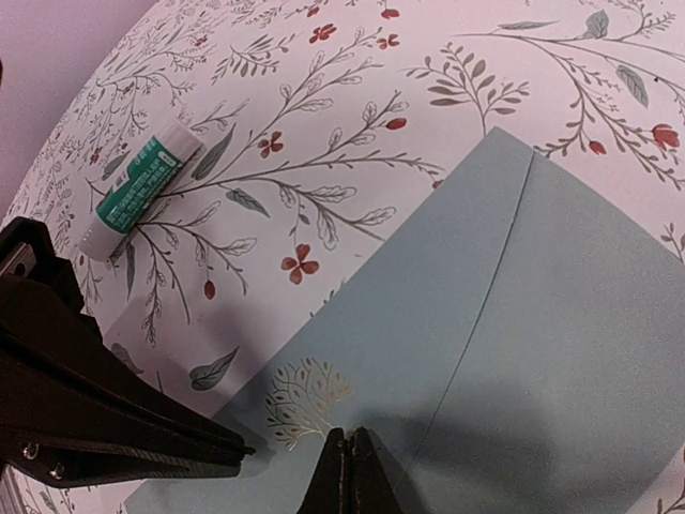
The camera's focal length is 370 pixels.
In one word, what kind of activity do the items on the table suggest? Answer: Crafting
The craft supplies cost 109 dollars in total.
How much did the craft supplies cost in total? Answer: The craft supplies cost 109 dollars.
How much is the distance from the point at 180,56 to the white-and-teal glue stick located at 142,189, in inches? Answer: 6.1
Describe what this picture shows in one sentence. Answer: Dark gripper fingers are above a creased blue-grey paper item with a gold plant design, lying on a floral-patterned surface with a white-and-teal glue stick nearby.
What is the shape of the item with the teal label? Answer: A short cylinder
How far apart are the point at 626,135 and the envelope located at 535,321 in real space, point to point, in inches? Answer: 3.0
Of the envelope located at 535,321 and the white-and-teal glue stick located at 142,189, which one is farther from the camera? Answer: white-and-teal glue stick
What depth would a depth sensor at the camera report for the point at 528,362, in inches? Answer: 3.4
